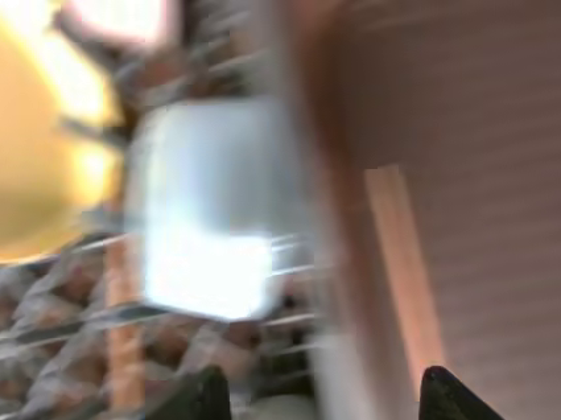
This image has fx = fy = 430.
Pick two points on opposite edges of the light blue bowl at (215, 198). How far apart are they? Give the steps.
True span: about 10.2 cm
Edges: (205, 102), (221, 320)
Apparent span = sqrt((221 - 205)^2 + (320 - 102)^2) = 219 px
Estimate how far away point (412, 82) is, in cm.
30.6
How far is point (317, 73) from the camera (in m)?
0.308
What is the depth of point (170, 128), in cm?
18.4
